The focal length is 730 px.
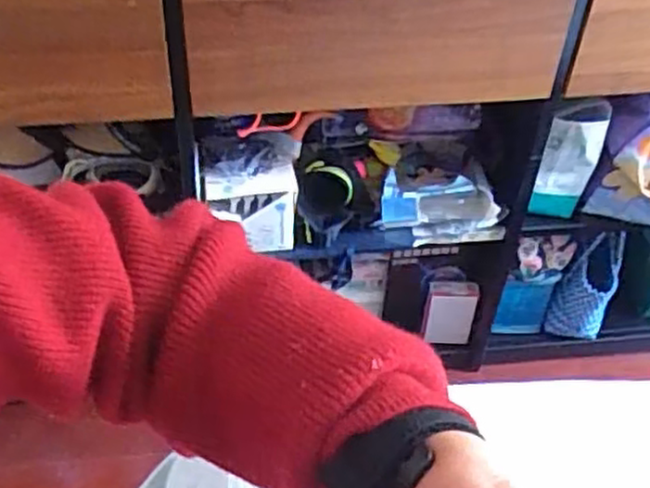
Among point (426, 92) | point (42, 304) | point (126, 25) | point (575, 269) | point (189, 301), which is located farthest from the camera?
point (575, 269)

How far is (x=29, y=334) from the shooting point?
255 millimetres

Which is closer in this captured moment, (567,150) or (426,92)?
(426,92)

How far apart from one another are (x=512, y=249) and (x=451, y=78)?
53.2 centimetres

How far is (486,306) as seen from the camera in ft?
5.936

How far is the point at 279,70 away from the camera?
1.213 m

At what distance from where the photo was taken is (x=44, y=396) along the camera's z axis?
28.7 cm

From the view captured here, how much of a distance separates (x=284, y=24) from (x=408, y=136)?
1.636ft

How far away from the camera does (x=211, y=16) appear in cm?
115.3

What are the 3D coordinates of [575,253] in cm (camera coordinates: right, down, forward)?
(56.5, 2.7, 169.6)

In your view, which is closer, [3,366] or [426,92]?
[3,366]

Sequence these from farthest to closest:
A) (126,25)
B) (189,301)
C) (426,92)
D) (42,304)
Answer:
(426,92) → (126,25) → (189,301) → (42,304)

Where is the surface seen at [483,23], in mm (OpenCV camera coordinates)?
(250, -346, 1219)

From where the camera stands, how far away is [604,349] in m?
1.914

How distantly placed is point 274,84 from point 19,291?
1.009 meters

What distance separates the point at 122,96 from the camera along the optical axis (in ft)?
3.971

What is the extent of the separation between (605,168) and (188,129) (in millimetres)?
857

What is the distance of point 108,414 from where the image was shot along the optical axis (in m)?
0.323

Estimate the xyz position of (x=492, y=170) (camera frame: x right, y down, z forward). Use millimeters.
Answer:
(343, -147, 1547)

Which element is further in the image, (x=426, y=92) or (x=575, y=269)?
(x=575, y=269)

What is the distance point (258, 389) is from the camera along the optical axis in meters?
0.273

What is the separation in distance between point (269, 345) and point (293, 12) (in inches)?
37.97

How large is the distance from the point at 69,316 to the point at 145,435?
1.418 m
